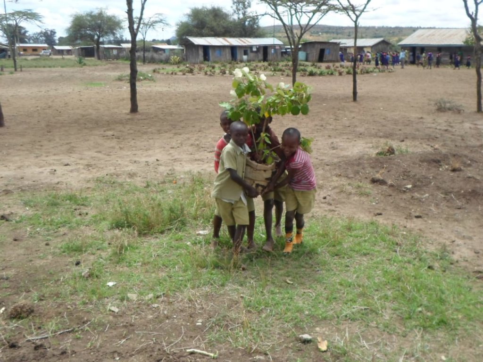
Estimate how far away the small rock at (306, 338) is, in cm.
296.7
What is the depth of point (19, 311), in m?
3.213
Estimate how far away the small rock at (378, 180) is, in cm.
619.5
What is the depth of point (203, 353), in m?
2.854
